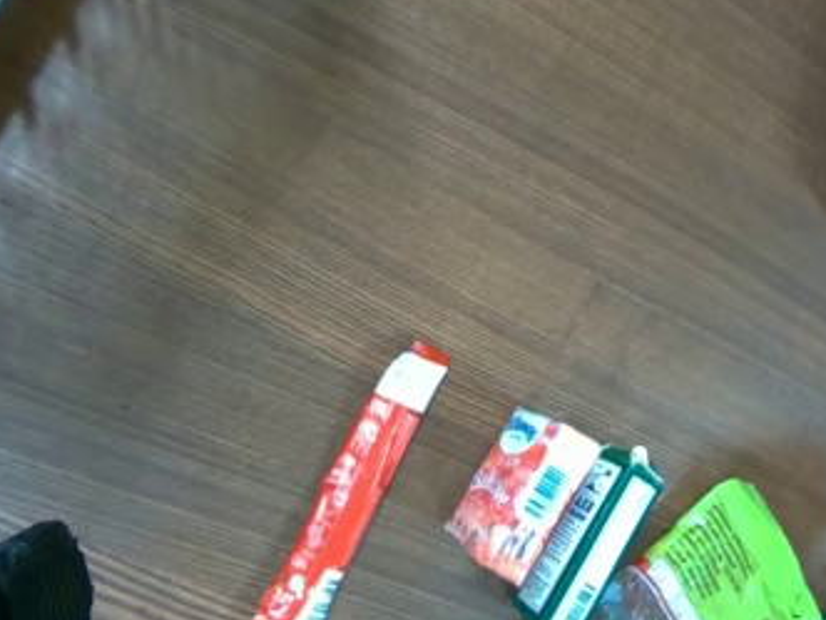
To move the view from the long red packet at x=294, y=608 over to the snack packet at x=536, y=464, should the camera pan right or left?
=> right
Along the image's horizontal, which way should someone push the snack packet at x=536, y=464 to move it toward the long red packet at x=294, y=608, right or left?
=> left
